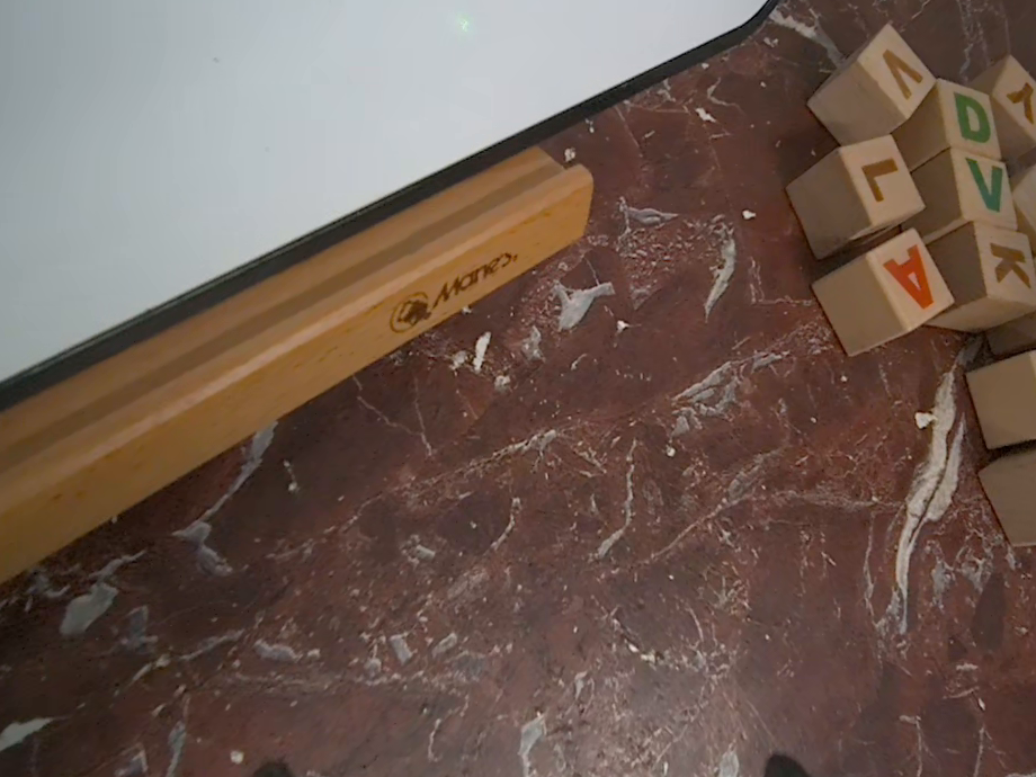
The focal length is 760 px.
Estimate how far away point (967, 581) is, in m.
0.281
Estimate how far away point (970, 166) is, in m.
0.300
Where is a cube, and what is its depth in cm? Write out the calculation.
Pixel: (854, 197)
Edge pixels: (834, 151), (870, 232)
Size in pixels = √((870 − 834)² + (232 − 151)²) = 89 px
True size ≈ 3.1 cm
Depth = focal length × true size ÷ size in pixels = 760 × 3.1 ÷ 89 = 26.5 cm
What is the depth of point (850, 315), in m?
0.281
